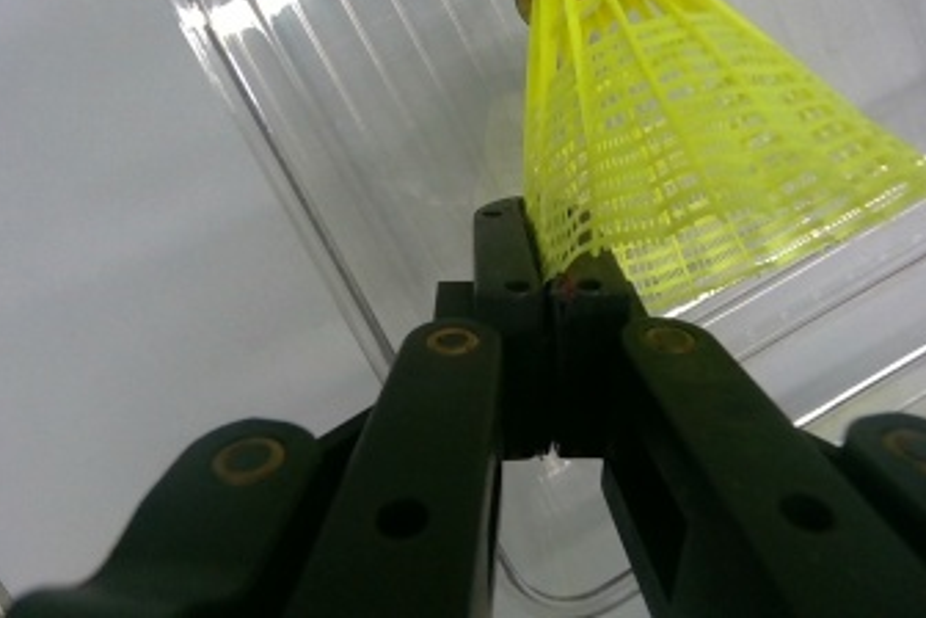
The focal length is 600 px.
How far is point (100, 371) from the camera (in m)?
0.140
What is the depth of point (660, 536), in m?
0.073
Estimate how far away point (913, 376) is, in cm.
16.5
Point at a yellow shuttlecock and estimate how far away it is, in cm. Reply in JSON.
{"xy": [709, 166], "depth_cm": 8.9}
